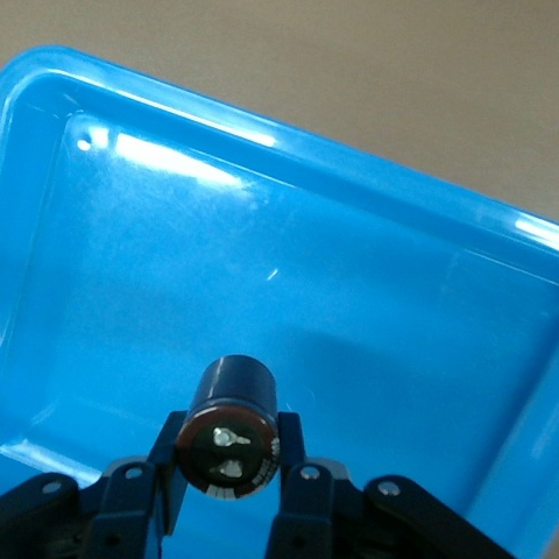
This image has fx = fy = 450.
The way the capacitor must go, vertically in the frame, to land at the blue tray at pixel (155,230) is up.
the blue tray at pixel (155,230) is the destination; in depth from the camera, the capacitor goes farther
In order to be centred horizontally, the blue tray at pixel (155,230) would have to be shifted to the right.
